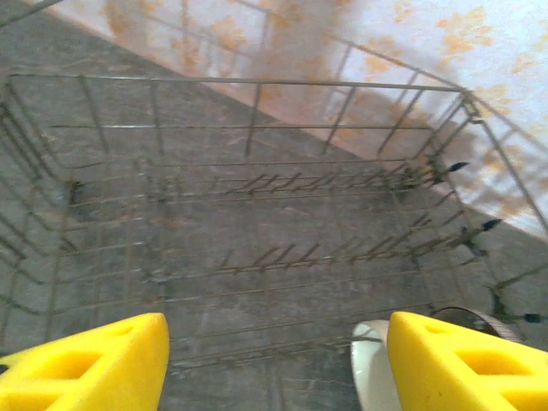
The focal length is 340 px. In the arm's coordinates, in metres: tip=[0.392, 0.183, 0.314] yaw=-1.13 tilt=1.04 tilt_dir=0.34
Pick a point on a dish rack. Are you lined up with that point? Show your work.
Dish rack: pixel (257, 214)
Going straight down, the gripper lands at: (228, 395)
Error right in the picture ≈ 0.021 m
Error up in the picture ≈ 0.214 m
Picture right, in the arm's axes = (cos(yaw), sin(yaw)) = (cos(-1.13), sin(-1.13)) = (0.427, -0.904)
Picture up, in the arm's axes = (-sin(yaw), cos(yaw)) = (0.904, 0.427)
Move = error right × picture right + error up × picture up = 0.021 × (0.427, -0.904) + 0.214 × (0.904, 0.427) = (0.202, 0.072) m
New position = tip + move = (0.392, 0.183) + (0.202, 0.072) = (0.594, 0.255) m
Length of the move = √(0.202² + 0.072²) = 0.214 m
Lined up (within 0.02 m)? 0.214 ≥ 0.02, so no
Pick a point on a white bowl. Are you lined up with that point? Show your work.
White bowl: pixel (370, 372)
Going straight down, the gripper lands at: (228, 395)
Error right in the picture ≈ 0.137 m
Error up in the picture ≈ 0.018 m
Picture right, in the arm's axes = (cos(yaw), sin(yaw)) = (cos(-1.13), sin(-1.13)) = (0.427, -0.904)
Picture up, in the arm's axes = (-sin(yaw), cos(yaw)) = (0.904, 0.427)
Move = error right × picture right + error up × picture up = 0.137 × (0.427, -0.904) + 0.018 × (0.904, 0.427) = (0.075, -0.116) m
New position = tip + move = (0.392, 0.183) + (0.075, -0.116) = (0.467, 0.067) m
Length of the move = √(0.075² + (-0.116)²) = 0.138 m
Lined up (within 0.02 m)? 0.138 ≥ 0.02, so no
